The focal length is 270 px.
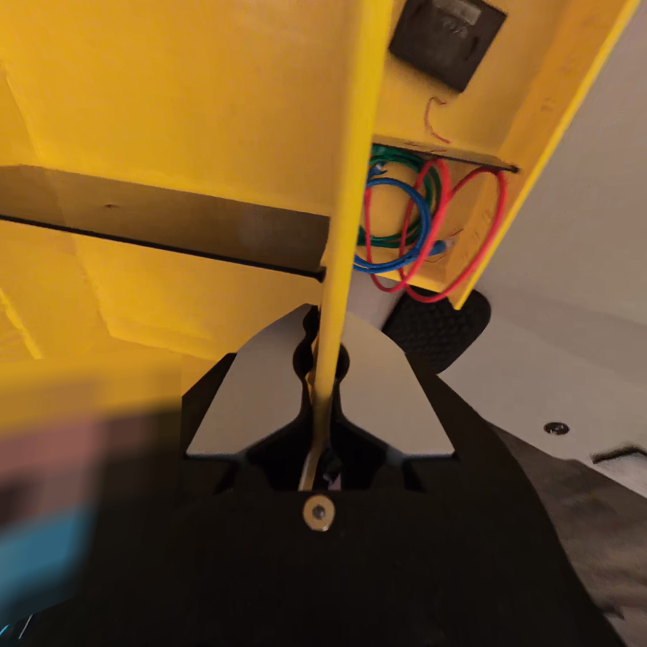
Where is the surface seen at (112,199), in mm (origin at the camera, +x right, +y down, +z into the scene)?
(-109, -64, 141)

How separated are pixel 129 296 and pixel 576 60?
0.364 metres

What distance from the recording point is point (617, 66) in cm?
23.2

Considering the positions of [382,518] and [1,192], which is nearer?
[382,518]

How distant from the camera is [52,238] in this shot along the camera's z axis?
174 mm

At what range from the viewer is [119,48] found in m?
0.129

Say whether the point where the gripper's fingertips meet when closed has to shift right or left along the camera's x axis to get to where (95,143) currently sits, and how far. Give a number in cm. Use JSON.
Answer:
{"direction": "left", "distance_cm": 12.8}

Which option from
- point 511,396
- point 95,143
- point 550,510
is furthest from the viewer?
point 550,510

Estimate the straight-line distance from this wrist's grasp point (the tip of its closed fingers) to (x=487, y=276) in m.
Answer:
0.320

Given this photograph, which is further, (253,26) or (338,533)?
(253,26)

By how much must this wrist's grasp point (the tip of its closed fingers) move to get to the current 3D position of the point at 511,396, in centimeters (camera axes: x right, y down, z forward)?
(32.5, 13.3, 32.2)

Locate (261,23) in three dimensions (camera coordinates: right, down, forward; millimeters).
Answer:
(-27, -130, 117)

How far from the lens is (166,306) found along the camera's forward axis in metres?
0.203

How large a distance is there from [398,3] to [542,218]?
26.0 centimetres

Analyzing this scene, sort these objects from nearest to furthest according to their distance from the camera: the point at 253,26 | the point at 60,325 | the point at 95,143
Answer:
the point at 253,26 < the point at 95,143 < the point at 60,325

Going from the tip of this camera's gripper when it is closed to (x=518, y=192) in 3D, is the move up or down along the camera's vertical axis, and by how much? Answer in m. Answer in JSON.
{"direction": "up", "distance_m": 0.103}

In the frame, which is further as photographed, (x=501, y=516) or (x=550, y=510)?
(x=550, y=510)

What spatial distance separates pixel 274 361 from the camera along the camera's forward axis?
0.302 ft

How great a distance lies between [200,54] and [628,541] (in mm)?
2752

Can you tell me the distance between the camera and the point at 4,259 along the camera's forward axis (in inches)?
6.22

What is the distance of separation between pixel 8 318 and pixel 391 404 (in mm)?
235

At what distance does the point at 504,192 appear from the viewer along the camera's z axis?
225 mm

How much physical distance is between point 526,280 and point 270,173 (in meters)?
0.360

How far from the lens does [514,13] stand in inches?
9.23

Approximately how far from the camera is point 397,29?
245mm

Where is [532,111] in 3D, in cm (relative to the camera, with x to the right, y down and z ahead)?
(18.4, -18.6, 23.8)

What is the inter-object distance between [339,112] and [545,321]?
40.1 centimetres
